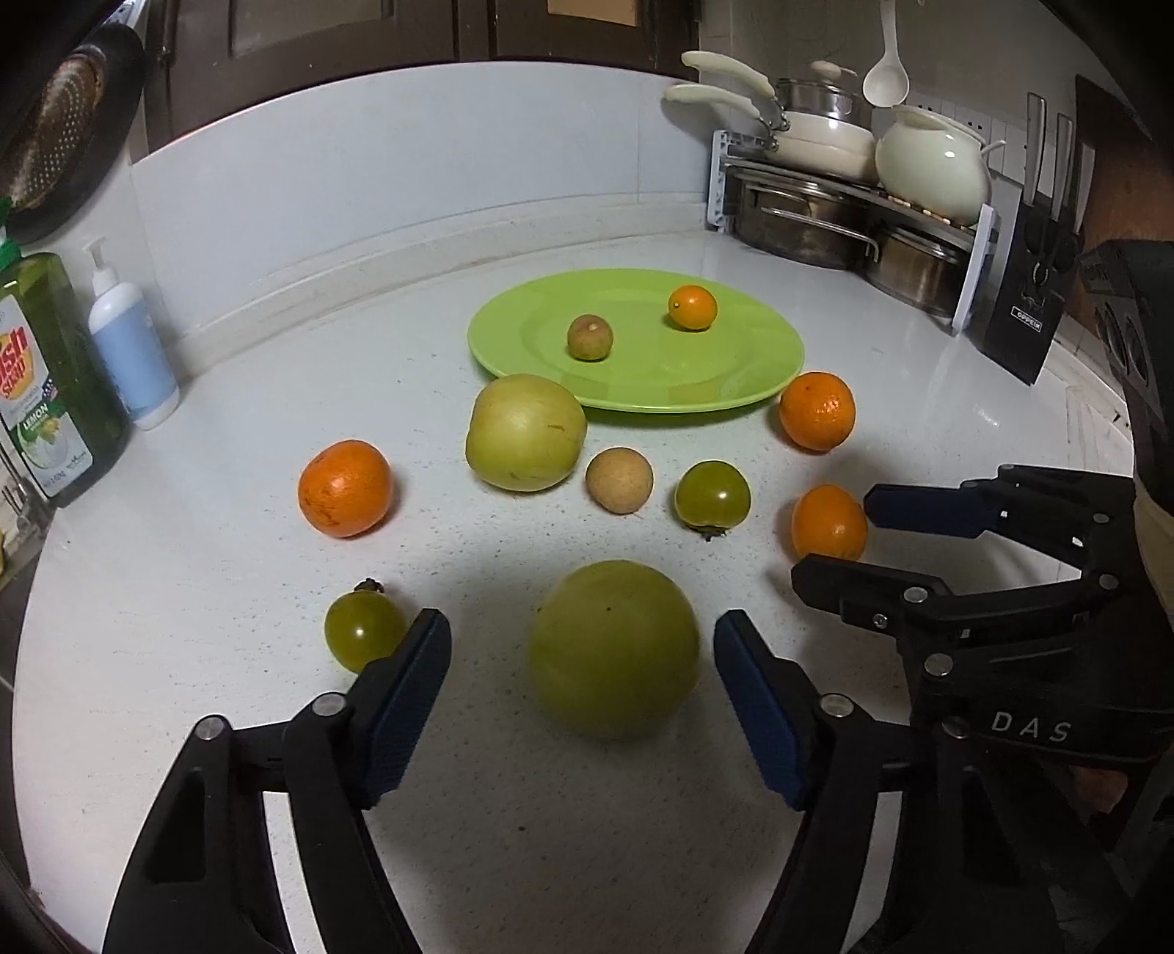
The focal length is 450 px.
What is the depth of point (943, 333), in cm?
37.1
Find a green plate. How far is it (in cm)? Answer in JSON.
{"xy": [764, 368], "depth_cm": 24.3}
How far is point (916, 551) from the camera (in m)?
0.16
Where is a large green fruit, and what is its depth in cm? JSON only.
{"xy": [613, 648], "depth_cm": 10.0}
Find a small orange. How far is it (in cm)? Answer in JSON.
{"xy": [692, 307], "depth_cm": 27.8}
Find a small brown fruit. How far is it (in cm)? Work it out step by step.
Position in the image: (589, 336)
Opposite edges: (566, 338), (613, 338)
Size in pixels = 613 - 566 = 47 px
Physical size ~ 2.8 cm
Depth = focal length * physical size / size in pixels = 450 * 2.8 / 47 = 26.8 cm
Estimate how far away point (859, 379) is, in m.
0.27
